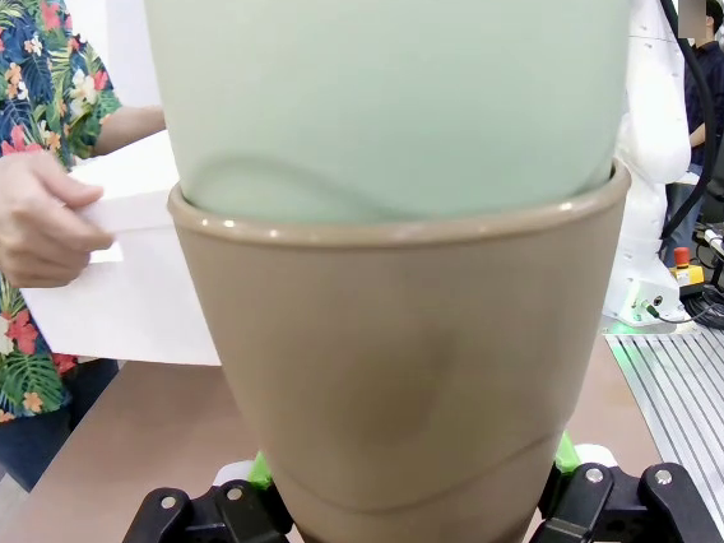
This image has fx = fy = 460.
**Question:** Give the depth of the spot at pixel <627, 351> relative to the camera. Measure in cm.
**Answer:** approx. 73.5 cm

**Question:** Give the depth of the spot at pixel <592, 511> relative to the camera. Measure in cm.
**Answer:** approx. 7.7 cm

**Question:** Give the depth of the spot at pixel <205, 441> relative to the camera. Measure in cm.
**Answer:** approx. 41.5 cm

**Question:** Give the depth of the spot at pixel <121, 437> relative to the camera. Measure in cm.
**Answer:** approx. 41.2 cm

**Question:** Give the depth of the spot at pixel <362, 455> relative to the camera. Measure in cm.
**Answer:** approx. 7.3 cm

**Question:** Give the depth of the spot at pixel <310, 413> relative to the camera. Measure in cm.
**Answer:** approx. 7.1 cm

